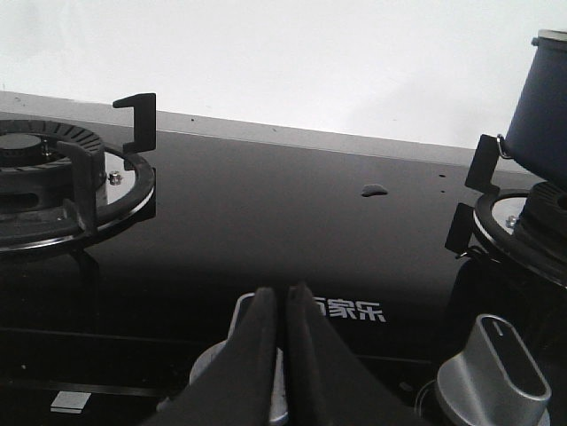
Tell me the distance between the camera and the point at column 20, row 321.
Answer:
around 0.202 m
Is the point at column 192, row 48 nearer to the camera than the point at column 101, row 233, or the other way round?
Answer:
the point at column 101, row 233
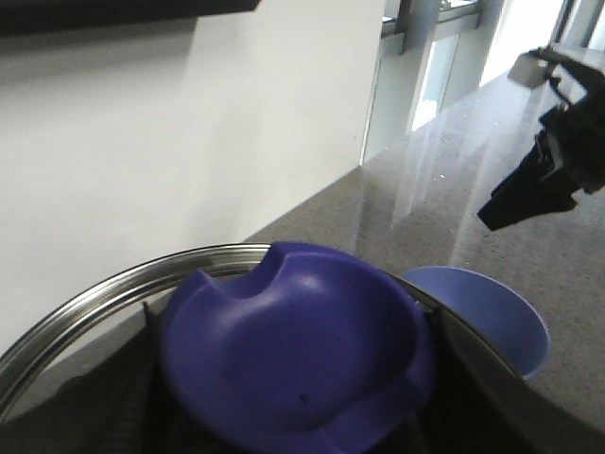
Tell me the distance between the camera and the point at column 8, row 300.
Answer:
around 0.359 m
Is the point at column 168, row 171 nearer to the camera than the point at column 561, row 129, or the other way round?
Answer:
the point at column 561, row 129
